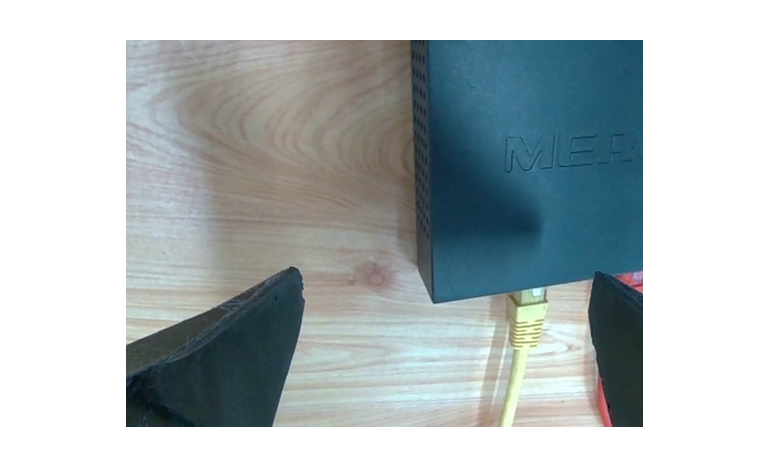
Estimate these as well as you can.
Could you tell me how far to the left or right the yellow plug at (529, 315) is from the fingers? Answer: Right 3.2 cm
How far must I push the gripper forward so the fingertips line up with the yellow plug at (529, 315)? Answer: Approx. 1.4 cm
